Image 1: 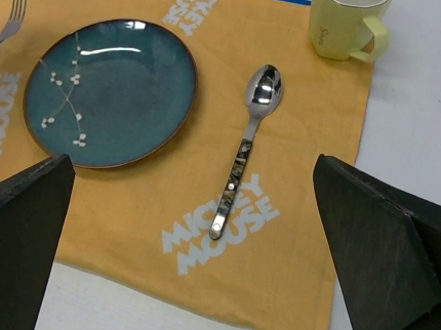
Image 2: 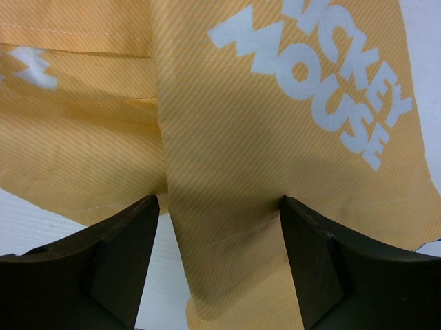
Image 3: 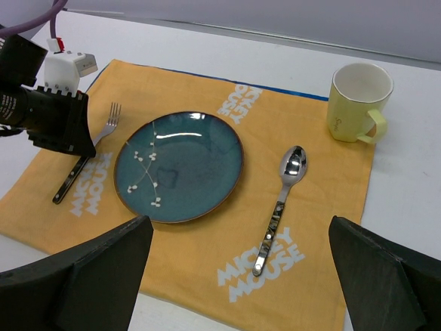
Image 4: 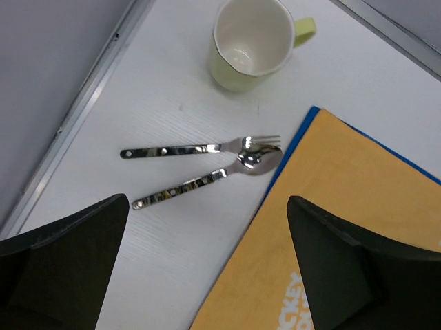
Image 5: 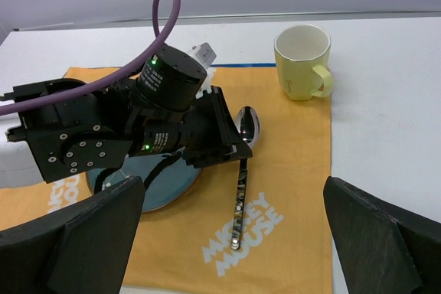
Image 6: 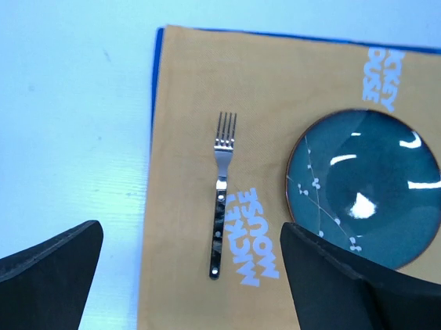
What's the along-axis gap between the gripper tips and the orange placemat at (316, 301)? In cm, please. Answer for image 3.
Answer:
That'd be 5.2 centimeters.
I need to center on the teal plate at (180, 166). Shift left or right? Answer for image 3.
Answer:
From what I can see, left.
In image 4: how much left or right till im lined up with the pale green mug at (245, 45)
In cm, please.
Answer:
It's 3.6 centimeters to the right.
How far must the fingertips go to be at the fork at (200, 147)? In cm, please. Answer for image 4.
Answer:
22.1 centimeters from the fingertips.
